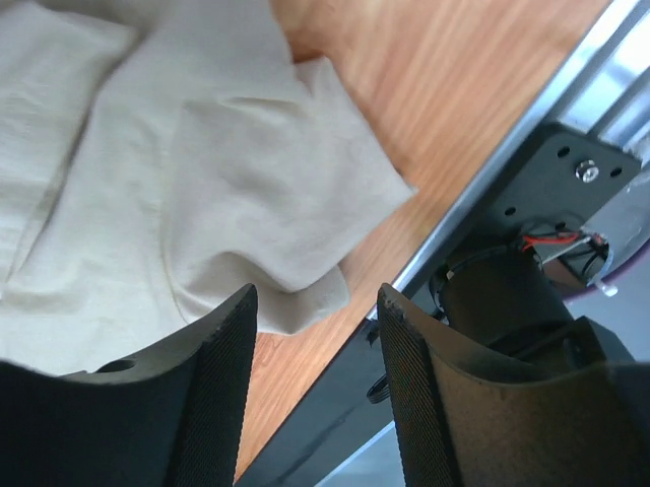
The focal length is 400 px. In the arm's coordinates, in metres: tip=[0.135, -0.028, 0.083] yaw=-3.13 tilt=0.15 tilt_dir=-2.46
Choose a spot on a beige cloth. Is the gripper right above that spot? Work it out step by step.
Beige cloth: pixel (229, 167)
Going straight down, the gripper lands at: (301, 186)
Gap right in the image ≈ -0.035 m
Gap up in the image ≈ 0.014 m
Image right, in the arm's axes = (cos(yaw), sin(yaw)) = (cos(-3.13), sin(-3.13)) = (-1.000, -0.012)
Image up, in the arm's axes = (-sin(yaw), cos(yaw)) = (0.012, -1.000)
Move = gap right × image right + gap up × image up = -0.035 × (-1.000, -0.012) + 0.014 × (0.012, -1.000) = (0.035, -0.014) m
New position = tip + move = (0.135, -0.028) + (0.035, -0.014) = (0.170, -0.042) m
Distance to move = √(0.035² + (-0.014)²) = 0.038 m
Lined up (within 0.02 m)? 0.038 ≥ 0.02, so no
